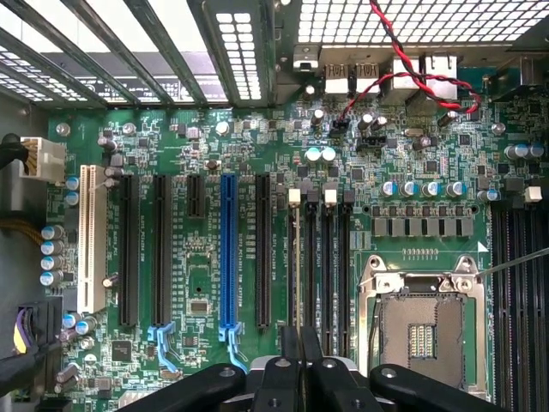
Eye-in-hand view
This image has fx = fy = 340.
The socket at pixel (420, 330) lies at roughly 203 millimeters from the camera.
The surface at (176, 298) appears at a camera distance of 206 millimeters.
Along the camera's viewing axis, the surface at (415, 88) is 184 millimeters out.
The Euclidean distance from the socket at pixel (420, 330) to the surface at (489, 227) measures 76 millimeters.
